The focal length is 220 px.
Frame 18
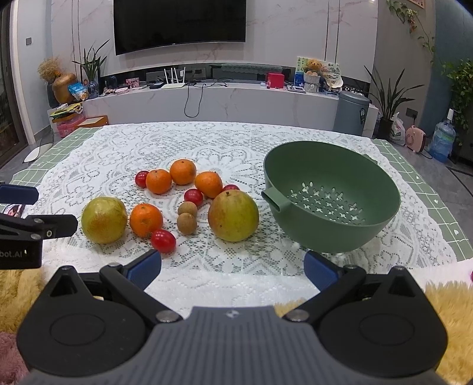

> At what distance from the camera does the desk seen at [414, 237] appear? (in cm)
28.3 cm
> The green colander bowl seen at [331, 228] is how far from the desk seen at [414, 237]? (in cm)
22.8 cm
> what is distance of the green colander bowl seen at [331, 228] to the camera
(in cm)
20.8 cm
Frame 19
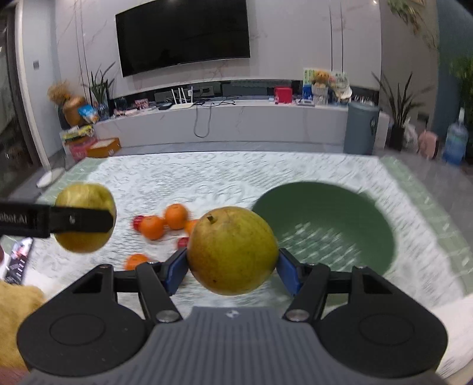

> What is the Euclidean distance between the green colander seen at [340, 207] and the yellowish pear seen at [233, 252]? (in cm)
27.4 cm
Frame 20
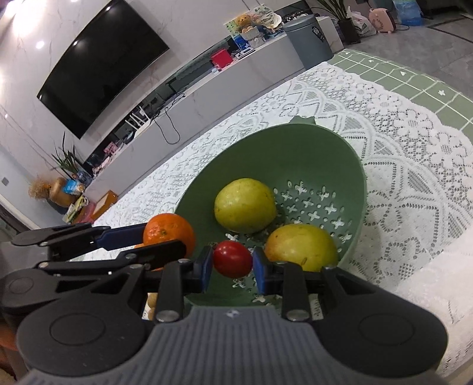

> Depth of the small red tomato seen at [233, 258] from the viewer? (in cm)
13.6 cm
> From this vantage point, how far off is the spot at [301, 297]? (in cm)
6.7 cm
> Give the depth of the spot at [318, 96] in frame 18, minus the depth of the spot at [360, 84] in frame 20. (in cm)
123.9 cm
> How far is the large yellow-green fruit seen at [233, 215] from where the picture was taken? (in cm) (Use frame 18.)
25.0 cm
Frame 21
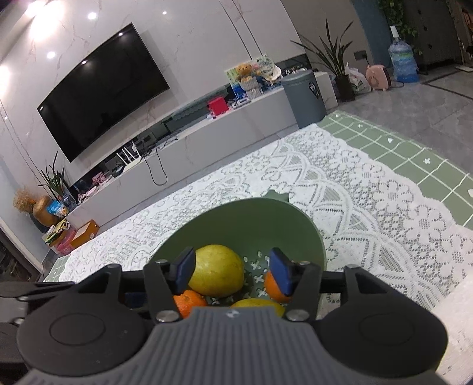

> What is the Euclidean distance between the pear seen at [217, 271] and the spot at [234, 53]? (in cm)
186.2 cm
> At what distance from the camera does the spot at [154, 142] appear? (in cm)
187.2 cm
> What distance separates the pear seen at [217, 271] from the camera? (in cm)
22.8 cm
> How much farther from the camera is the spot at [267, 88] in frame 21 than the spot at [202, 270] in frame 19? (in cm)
154.6 cm
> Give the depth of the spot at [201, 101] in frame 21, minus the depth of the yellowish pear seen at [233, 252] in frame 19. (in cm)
167.5 cm
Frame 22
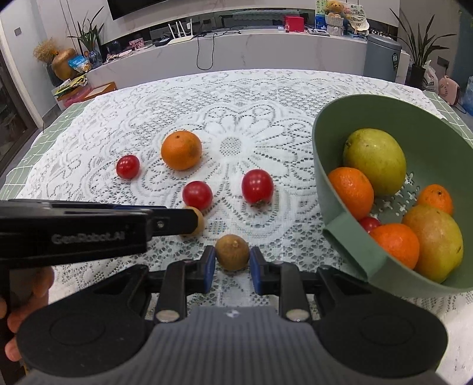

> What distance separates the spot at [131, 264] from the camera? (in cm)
18.8 cm
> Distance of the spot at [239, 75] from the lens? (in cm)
42.8 cm
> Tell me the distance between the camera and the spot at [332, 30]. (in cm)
117.6 cm
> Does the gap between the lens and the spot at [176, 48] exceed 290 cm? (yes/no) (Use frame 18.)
no
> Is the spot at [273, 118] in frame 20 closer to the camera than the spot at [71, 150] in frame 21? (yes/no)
yes
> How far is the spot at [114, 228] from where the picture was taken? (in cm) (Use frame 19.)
40.0 cm
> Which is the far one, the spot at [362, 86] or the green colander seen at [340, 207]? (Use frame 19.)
the spot at [362, 86]
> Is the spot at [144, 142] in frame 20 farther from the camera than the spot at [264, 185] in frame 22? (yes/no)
yes
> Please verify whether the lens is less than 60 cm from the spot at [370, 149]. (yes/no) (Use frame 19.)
no
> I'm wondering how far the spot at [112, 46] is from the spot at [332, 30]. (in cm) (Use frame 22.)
201.6 cm
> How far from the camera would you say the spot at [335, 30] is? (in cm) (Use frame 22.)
116.3 cm
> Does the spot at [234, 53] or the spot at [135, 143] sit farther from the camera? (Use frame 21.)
the spot at [135, 143]
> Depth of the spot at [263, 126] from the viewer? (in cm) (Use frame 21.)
166.3 cm
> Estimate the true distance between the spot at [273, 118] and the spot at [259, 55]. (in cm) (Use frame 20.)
131.9 cm
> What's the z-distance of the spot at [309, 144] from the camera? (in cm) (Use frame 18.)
34.8 cm
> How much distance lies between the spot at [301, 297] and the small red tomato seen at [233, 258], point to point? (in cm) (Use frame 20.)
7.3 cm
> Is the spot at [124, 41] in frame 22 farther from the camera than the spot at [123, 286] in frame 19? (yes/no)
yes
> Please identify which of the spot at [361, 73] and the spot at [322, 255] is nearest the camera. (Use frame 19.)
the spot at [322, 255]
